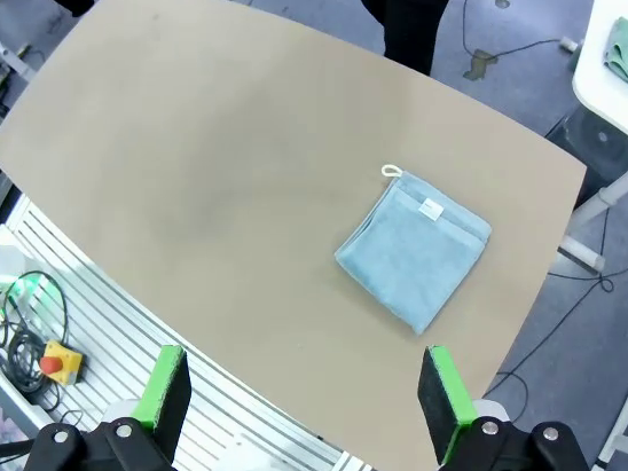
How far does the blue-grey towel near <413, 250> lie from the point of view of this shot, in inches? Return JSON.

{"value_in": 23.2}

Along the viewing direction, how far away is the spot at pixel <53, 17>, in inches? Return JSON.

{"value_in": 87.4}

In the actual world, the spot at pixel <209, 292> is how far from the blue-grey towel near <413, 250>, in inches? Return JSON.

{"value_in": 12.6}

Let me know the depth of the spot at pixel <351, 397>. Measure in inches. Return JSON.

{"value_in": 22.4}

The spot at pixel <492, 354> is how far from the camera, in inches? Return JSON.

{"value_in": 21.9}

